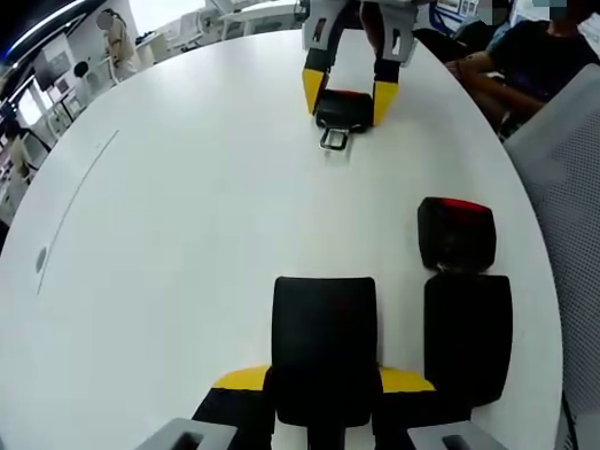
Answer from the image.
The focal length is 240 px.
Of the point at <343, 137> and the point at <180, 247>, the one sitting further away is the point at <343, 137>.
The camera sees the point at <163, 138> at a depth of 25.5 cm.
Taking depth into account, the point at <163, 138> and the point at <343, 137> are 21.4 cm apart.
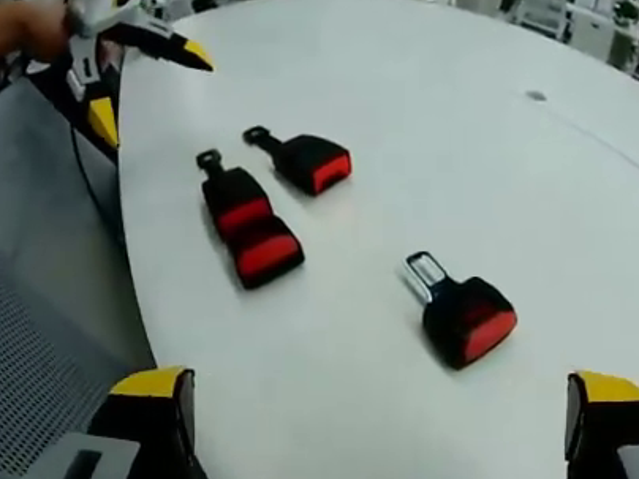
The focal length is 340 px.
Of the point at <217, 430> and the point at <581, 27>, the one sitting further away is the point at <581, 27>.
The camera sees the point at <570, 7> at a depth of 164.6 cm.
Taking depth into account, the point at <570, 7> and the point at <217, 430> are 320.6 cm apart.
